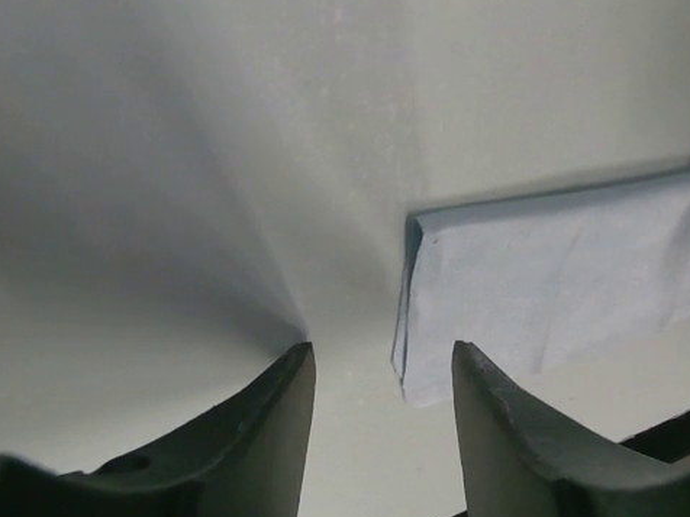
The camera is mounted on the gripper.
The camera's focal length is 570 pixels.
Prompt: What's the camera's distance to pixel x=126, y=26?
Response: roughly 9.9 centimeters

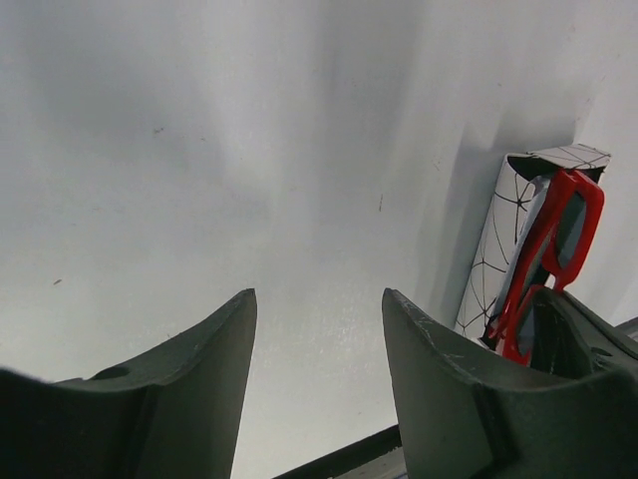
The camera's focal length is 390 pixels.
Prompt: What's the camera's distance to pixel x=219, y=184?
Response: roughly 16.3 centimeters

